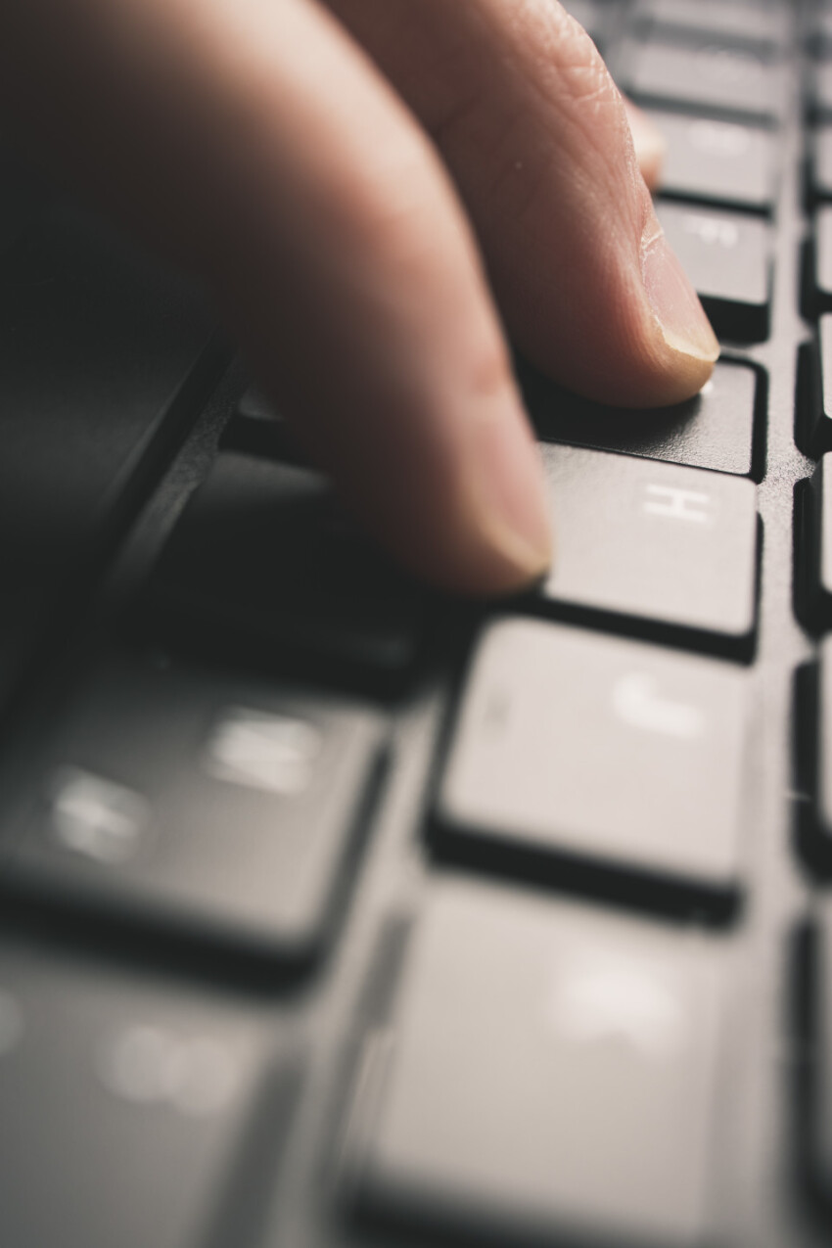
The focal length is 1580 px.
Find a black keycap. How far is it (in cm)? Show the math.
Pixel: (599, 759)
Edges: (459, 714), (739, 807)
Size in pixels = √((739 - 459)² + (807 - 714)²) = 295 px
Physical size ≈ 1.5 cm
Distance from the camera = focal length · physical size / size in pixels = 1580 · 1.5 / 295 = 8.0 cm
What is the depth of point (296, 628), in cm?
8.3
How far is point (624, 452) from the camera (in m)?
0.098
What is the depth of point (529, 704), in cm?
8.3
